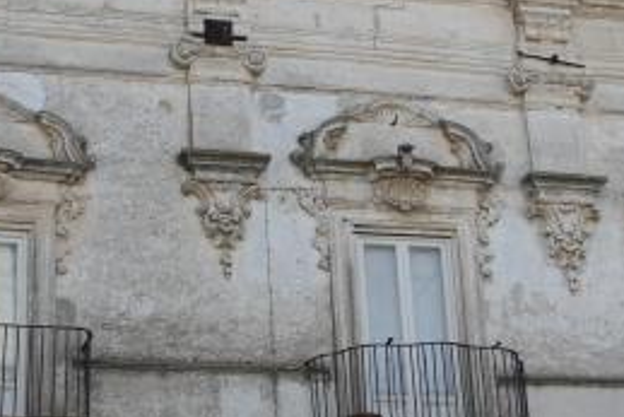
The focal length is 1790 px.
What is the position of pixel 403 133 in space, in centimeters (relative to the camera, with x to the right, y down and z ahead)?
(89, -73, 1755)

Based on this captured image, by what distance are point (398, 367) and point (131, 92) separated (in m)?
3.64

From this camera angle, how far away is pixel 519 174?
17736 mm

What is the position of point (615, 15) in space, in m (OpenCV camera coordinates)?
(3.17, -2.02, 18.84)

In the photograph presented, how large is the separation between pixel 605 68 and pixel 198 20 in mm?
4292

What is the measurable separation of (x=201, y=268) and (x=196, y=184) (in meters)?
0.83

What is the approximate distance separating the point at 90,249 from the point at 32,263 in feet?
1.81

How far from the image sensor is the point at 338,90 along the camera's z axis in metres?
17.6

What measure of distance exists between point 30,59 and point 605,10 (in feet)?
20.0

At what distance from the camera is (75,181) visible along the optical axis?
54.0 feet

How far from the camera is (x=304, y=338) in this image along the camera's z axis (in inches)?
649

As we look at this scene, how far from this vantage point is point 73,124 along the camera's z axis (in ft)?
54.8

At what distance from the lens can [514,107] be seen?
18.1 m

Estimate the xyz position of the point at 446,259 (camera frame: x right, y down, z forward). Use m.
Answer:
(1.29, 0.48, 17.23)

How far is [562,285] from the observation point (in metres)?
17.4

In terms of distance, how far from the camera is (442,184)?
57.0 ft

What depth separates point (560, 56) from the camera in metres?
18.4

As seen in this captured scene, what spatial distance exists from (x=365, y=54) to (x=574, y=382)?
12.5ft
